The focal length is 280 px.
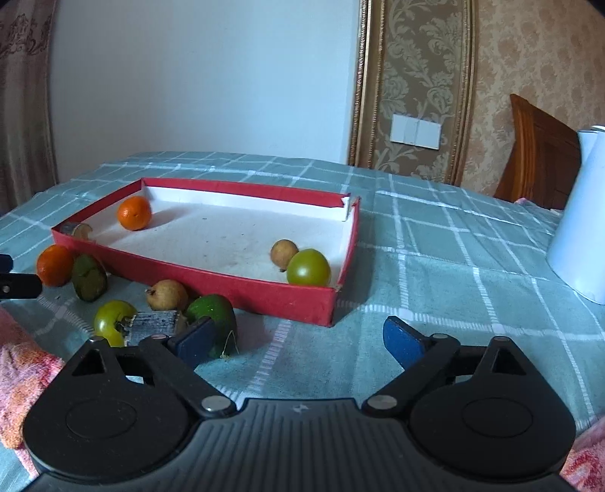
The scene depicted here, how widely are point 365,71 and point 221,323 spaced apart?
0.802 m

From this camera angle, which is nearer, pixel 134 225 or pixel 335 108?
pixel 134 225

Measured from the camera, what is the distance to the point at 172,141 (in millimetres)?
861

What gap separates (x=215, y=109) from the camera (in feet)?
2.679

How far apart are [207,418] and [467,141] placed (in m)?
1.056

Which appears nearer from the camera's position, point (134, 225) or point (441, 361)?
point (441, 361)

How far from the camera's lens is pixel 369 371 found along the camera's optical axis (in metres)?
0.161

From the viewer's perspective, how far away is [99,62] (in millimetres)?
666

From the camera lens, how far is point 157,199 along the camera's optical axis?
14.89 inches

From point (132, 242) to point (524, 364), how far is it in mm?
332

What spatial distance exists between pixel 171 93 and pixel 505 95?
1.205m

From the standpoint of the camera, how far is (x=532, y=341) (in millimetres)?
176

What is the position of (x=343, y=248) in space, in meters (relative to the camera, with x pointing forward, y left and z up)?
(0.284, -0.043, 0.004)

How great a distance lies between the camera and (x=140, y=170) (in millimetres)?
534

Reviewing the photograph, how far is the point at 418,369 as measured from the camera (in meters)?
0.069

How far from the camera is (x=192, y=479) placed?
3.3cm

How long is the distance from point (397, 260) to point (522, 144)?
898mm

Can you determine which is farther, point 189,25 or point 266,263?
point 189,25

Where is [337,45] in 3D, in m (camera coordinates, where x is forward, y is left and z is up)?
(0.716, -0.116, 0.652)

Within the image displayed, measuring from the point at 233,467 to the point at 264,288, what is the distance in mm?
145

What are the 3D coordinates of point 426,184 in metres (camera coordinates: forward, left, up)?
(0.557, -0.272, 0.145)

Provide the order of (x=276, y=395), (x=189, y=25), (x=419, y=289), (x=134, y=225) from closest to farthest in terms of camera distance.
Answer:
(x=276, y=395) < (x=419, y=289) < (x=134, y=225) < (x=189, y=25)

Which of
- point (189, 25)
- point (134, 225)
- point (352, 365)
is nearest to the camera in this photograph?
point (352, 365)
